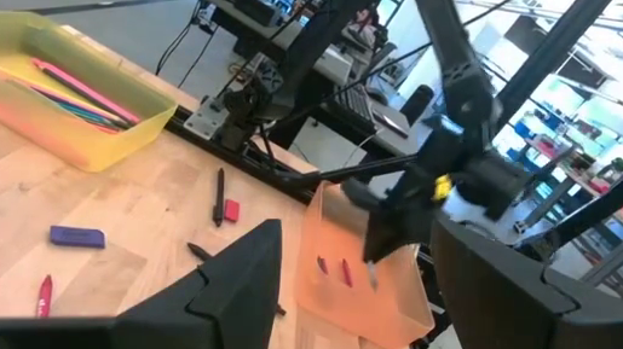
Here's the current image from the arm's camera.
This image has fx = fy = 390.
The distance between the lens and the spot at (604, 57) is 178 in.
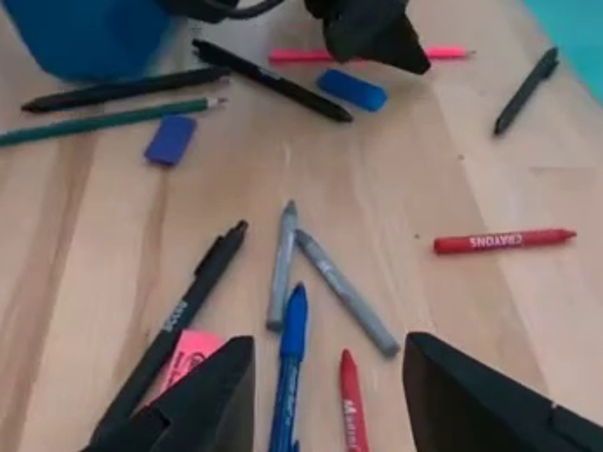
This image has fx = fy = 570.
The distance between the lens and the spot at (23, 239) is 11 in.
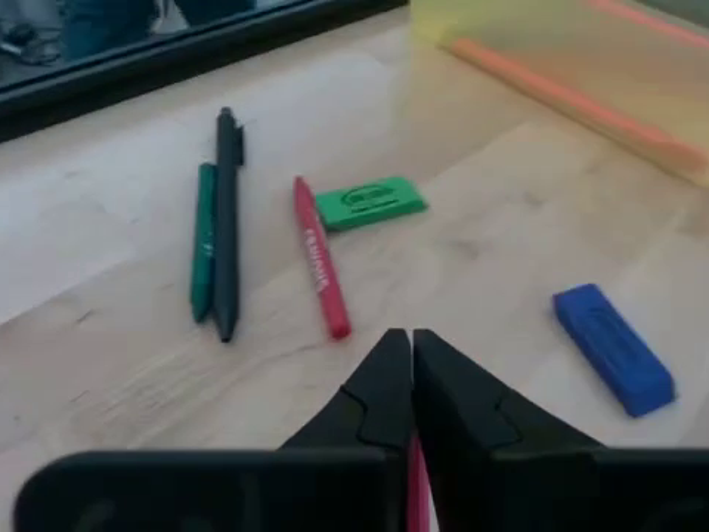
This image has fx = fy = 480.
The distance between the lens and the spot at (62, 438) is 6 in.
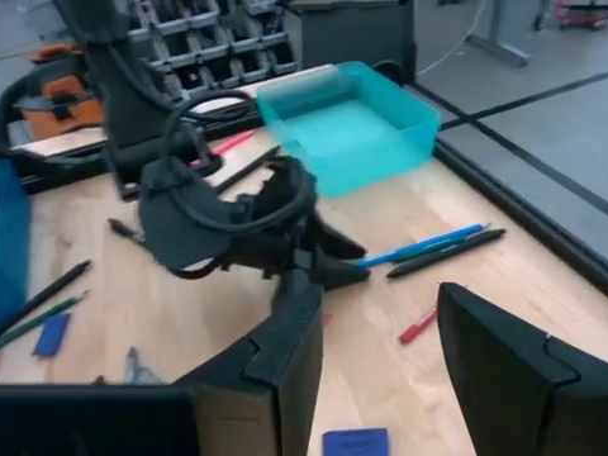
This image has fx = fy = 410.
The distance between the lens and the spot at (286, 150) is 24 in.
